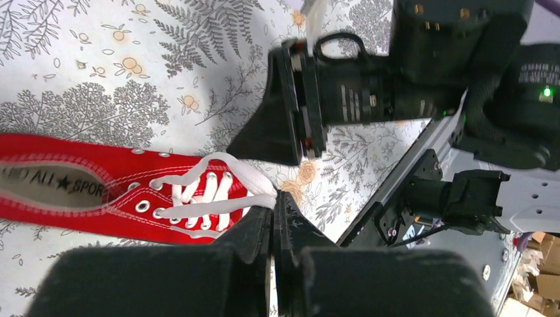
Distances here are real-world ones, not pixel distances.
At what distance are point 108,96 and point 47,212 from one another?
0.105m

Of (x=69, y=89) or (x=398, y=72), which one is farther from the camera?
(x=69, y=89)

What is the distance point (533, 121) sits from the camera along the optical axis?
0.584 feet

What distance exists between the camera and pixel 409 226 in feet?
1.618

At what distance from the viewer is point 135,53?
256 millimetres

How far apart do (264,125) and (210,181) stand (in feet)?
0.237

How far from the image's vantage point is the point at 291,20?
13.90 inches

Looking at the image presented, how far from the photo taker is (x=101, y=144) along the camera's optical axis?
0.786 feet

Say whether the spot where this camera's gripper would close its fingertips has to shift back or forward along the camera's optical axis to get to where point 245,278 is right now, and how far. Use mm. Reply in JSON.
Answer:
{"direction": "back", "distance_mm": 104}

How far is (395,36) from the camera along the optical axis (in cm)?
17.3

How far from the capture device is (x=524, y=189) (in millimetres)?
343

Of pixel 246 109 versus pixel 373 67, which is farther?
pixel 246 109

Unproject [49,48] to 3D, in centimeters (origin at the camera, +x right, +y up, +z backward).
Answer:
(-18.4, 8.9, -22.2)

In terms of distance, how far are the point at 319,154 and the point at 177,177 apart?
0.415 feet

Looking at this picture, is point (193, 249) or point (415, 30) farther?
point (415, 30)

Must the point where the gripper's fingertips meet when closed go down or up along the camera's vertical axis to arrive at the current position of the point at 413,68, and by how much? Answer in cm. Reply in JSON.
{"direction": "up", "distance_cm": 7.9}

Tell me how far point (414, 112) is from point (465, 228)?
257mm

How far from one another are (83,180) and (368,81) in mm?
241

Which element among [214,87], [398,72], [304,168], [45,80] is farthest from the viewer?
[304,168]

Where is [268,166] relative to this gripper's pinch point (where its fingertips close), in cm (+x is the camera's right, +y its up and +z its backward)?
(-1.3, 1.3, -19.1)

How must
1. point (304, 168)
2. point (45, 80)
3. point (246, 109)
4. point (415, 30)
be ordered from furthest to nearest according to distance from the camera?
1. point (304, 168)
2. point (246, 109)
3. point (45, 80)
4. point (415, 30)

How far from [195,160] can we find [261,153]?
6.3cm

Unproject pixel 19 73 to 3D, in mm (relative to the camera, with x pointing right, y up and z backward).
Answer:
(-199, 67, -213)

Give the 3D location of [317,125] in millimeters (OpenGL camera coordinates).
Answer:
(30, 29, -231)

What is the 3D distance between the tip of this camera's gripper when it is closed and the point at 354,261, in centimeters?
11.8

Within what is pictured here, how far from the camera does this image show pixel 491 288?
0.727m

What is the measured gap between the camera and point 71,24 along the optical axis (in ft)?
0.754
